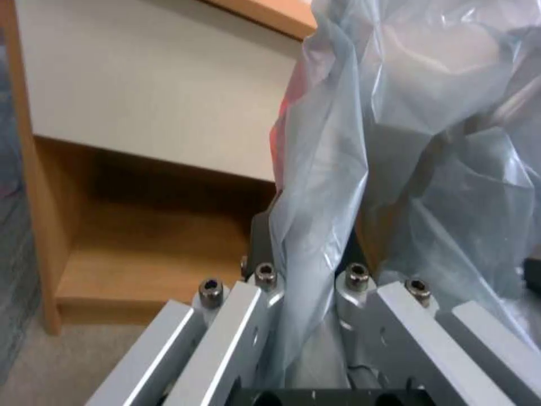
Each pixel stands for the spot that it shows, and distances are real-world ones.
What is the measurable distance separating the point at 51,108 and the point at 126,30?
104mm

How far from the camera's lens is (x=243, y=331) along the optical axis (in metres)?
0.08

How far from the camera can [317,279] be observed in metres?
0.10

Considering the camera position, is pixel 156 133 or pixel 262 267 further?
pixel 156 133

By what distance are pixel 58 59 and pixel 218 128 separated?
16.3 cm

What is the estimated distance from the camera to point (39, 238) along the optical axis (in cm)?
35.3

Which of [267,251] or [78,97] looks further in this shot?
[78,97]

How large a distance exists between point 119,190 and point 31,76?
346mm

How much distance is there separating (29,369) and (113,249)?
0.554 ft

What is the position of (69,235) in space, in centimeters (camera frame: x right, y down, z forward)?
(-32.9, 4.1, 44.2)

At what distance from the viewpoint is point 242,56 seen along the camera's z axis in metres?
0.30

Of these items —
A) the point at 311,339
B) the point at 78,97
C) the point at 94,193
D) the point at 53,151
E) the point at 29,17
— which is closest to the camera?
the point at 311,339

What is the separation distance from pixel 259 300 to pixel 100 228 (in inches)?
20.86

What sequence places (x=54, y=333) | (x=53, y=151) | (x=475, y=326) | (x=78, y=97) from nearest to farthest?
1. (x=475, y=326)
2. (x=78, y=97)
3. (x=53, y=151)
4. (x=54, y=333)

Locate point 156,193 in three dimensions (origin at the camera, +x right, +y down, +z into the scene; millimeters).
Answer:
(-261, -15, 624)

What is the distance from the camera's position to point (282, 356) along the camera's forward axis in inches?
3.87

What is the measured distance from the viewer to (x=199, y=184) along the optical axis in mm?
703

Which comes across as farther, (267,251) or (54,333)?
(54,333)

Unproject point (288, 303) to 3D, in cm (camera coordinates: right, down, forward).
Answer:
(0.6, 2.8, 10.0)

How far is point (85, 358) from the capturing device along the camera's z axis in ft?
1.42

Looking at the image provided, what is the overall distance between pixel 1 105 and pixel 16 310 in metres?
0.38

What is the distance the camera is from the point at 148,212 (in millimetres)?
581

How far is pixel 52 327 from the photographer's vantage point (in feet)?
1.41
